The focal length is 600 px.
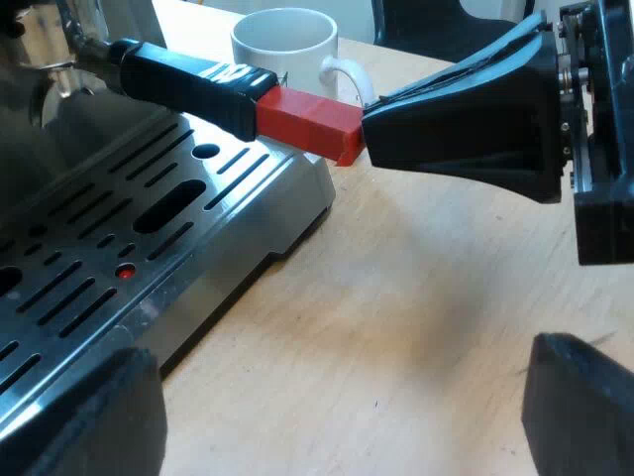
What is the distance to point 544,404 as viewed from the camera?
110mm

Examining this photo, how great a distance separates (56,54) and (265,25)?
23.8 cm

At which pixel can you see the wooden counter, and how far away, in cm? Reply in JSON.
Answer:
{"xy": [416, 278], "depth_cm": 39.4}

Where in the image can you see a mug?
(284,45)

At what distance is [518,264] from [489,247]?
0.075 feet

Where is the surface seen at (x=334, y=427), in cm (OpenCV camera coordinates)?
(0.5, 9.2, 31.6)

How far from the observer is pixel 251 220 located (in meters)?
0.360

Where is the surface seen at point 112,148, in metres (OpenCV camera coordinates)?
(-0.144, -0.071, 0.408)

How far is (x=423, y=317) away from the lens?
369 mm

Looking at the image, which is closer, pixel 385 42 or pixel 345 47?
pixel 345 47

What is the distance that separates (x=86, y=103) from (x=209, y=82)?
0.164m

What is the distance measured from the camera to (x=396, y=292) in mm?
385

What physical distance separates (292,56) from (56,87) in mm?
177

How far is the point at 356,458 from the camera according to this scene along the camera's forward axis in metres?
0.303

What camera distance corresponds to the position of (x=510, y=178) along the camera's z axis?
9.12 inches

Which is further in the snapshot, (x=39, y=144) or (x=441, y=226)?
(x=441, y=226)

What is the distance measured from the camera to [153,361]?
0.117m

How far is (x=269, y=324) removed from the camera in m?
0.368

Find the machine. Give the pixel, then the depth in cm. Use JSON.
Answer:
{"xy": [99, 268], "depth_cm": 32.5}

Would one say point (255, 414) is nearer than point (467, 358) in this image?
Yes
